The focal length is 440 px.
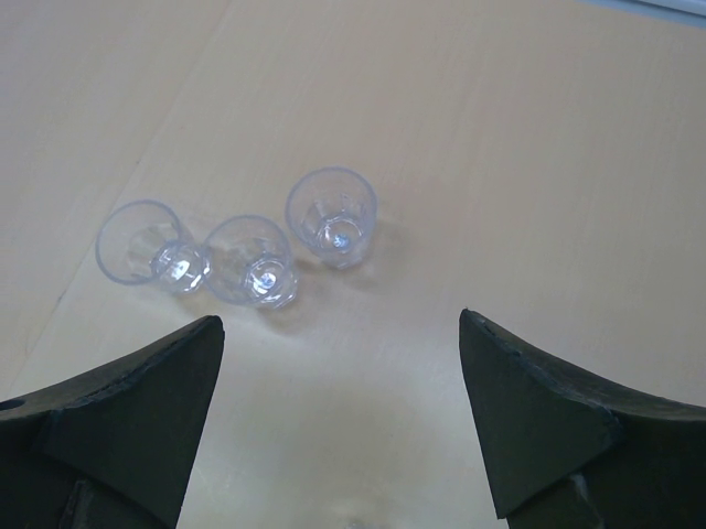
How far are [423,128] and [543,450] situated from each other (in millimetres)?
352

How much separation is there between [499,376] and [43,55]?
1.840 feet

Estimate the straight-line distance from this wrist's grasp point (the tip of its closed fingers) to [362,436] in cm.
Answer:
20.7

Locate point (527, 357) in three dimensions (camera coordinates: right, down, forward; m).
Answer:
(0.040, 0.021, 0.100)

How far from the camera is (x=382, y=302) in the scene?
13.89 inches

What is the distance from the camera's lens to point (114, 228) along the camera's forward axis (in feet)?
1.27

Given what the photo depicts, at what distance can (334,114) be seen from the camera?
0.41 m

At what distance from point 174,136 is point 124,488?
0.39 meters

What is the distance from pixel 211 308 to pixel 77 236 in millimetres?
148

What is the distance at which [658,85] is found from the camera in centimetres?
39.1

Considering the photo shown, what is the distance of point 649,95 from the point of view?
389 millimetres

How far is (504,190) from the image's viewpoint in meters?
0.37

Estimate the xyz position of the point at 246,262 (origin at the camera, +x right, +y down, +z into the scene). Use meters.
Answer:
(-0.091, -0.004, 0.368)

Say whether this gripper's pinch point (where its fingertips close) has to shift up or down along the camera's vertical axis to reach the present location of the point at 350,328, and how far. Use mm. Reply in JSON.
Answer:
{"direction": "down", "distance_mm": 30}

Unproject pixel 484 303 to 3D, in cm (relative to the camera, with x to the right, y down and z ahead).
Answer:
(10.3, 2.9, 34.7)

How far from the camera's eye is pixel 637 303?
1.108ft

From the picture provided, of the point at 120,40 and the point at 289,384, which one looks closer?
the point at 289,384

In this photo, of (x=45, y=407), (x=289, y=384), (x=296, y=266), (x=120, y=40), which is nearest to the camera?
(x=45, y=407)

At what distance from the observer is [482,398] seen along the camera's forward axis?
4.89 inches

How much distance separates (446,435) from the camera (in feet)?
1.05

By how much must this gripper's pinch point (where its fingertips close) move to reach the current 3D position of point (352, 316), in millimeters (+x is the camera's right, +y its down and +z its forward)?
(3, 20, 202)

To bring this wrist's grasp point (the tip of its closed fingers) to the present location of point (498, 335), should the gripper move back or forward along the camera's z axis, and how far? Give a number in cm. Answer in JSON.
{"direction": "back", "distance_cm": 3.2}

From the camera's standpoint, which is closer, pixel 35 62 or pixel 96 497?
pixel 96 497

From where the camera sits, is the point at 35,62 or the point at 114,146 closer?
the point at 114,146

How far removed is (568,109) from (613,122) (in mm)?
40

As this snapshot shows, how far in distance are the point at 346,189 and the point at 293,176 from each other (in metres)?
0.05

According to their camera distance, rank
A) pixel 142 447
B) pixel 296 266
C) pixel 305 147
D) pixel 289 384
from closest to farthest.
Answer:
pixel 142 447
pixel 289 384
pixel 296 266
pixel 305 147
